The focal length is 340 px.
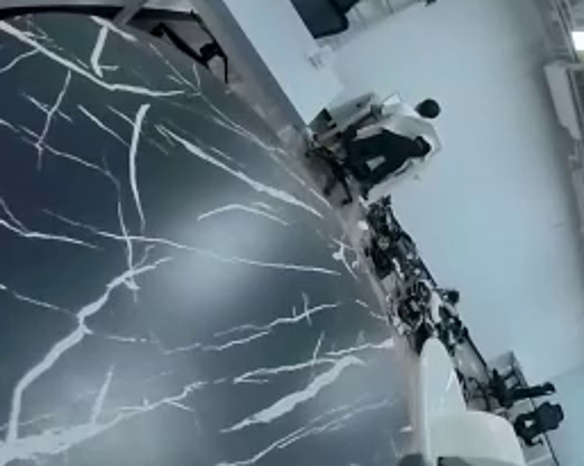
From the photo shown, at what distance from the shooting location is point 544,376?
5156 millimetres

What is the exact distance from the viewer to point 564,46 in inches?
119.55

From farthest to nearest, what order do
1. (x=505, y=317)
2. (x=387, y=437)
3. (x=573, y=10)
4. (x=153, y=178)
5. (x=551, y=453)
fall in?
(x=505, y=317)
(x=551, y=453)
(x=573, y=10)
(x=387, y=437)
(x=153, y=178)

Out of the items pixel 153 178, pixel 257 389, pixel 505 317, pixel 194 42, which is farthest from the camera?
pixel 505 317

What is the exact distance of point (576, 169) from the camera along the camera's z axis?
11.505 feet

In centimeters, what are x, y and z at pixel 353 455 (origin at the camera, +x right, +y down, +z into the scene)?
(6.0, 28.2, 38.1)

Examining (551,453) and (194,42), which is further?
(551,453)

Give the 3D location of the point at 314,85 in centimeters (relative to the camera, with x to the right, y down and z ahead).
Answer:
(5.2, -46.6, 109.9)

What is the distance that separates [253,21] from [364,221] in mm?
2913

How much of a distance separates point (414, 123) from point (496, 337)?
4430 millimetres

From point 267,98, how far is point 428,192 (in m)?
3.958

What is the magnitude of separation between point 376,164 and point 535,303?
13.320ft

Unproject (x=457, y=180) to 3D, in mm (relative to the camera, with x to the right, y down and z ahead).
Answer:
(2114, -757, 4188)

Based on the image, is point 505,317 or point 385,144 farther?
point 505,317

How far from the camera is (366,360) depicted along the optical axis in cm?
55.8

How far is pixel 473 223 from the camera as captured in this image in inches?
171.62

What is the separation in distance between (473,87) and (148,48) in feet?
13.943

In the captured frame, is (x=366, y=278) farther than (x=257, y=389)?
Yes

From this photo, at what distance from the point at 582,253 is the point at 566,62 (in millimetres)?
3049

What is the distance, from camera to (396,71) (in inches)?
151.64

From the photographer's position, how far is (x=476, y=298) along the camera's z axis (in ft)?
15.770

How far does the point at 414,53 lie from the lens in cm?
372.4

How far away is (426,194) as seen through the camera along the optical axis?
171.37 inches
